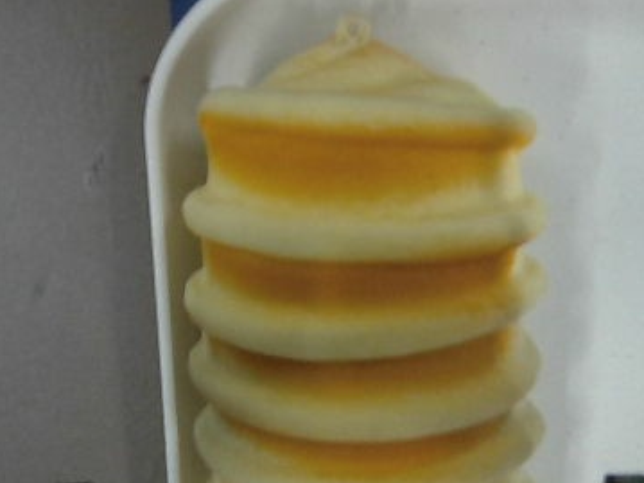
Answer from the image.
**In this photo, does the spot at pixel [546, 255] lie less than 0.4 meters from the point the shot was taken from?**
yes

**Please determine how far apart the spot at pixel [266, 184] and the spot at pixel [496, 473] are. Report lengths in m. Just the number.**
0.067

**Is the spot at pixel [496, 473] out past 0.09 meters from the camera?**
yes

**what is distance of the spot at pixel [513, 8] to the camera
Report lengths in m. Just the number.**
0.159

**How far is the spot at pixel [583, 173] located from the spot at pixel [454, 0] in m? Just the number.**
0.045

**Distance of the spot at pixel [133, 388] relative to the spot at pixel [513, 8] in m? Just the number.**
0.116

**Is distance camera to the spot at pixel [454, 0] smaller than 0.07 meters?**
no

